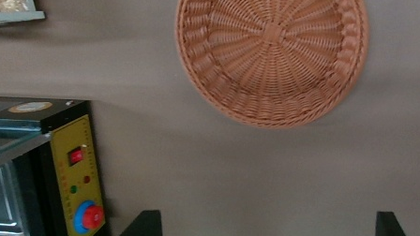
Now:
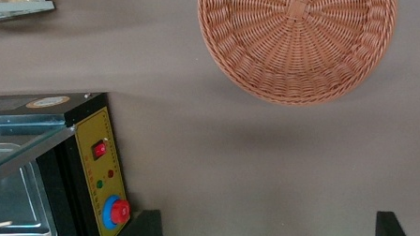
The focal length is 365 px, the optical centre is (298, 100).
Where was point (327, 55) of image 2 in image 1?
[301, 80]
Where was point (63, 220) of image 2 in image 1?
[34, 222]
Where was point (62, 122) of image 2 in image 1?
[38, 128]
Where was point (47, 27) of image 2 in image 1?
[37, 35]
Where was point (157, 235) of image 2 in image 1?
on the gripper
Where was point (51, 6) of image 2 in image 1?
[41, 15]
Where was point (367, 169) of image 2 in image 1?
[337, 194]
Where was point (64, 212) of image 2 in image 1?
[35, 214]
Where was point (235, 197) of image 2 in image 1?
[207, 211]
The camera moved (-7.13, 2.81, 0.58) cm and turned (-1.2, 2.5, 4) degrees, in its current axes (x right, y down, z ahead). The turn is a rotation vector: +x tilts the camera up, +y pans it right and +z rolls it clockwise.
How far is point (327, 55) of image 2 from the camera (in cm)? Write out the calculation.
In image 1: (301, 80)
Lens distortion: small
Corrected for the turn = (301, 80) rotated by (1.2, -2.5, -4) degrees = (283, 73)
Parallax in x = 283 - 327 = -44 px
Pixels from centre = 283 - 298 = -15 px
Depth = (focal length * move right - pixels from centre * move ahead) / parallax = (365 * (-7.13) - (-15) * 0.58) / (-44) = (-2602.45 - (-8.7)) / (-44) = -2593.75 / (-44) = 58.9 cm
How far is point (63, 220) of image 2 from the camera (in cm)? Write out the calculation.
In image 1: (34, 222)
Lens distortion: small
Corrected for the turn = (34, 222) rotated by (1.2, -2.5, -4) degrees = (20, 236)
Parallax in x = 20 - 63 = -43 px
Pixels from centre = 20 - 298 = -278 px
Depth = (focal length * move right - pixels from centre * move ahead) / parallax = (365 * (-7.13) - (-278) * 0.58) / (-43) = (-2602.45 - (-161.24)) / (-43) = -2441.21 / (-43) = 56.8 cm
